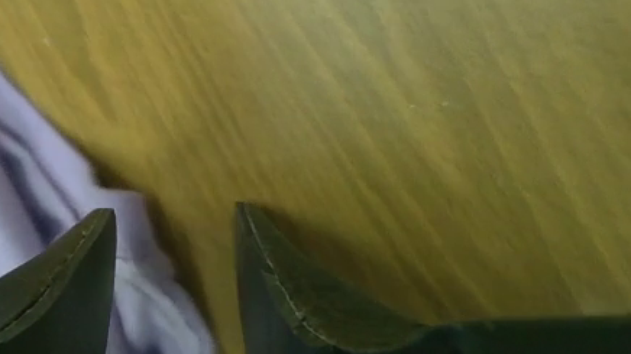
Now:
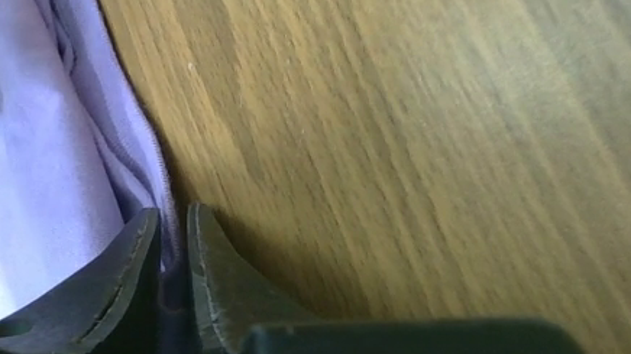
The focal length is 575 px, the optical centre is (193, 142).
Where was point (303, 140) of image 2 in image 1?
[142, 87]
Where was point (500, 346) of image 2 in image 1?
on the gripper
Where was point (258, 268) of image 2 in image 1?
on the gripper
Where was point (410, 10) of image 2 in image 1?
out of view
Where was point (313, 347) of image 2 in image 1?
on the gripper
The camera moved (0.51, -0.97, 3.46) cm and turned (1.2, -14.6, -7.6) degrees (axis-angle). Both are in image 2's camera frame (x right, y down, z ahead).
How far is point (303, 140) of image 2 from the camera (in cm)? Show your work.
In image 1: (142, 87)
Lens distortion: small
With the camera's turn undone = (142, 87) rotated by (-1.2, 14.6, 7.6) degrees = (296, 102)
Parallax in y = 102 - 140 = -38 px
Pixels from centre = 102 - 142 = -40 px
Depth = (focal length * move down - pixels from centre * move ahead) / parallax = (575 * (-0.97) - (-40) * 3.46) / (-38) = (-557.75 - (-138.4)) / (-38) = -419.35 / (-38) = 11.0 cm
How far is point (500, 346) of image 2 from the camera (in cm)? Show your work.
In image 1: it moves with the camera, so can't triangulate
Depth by eye: about 3.2 cm
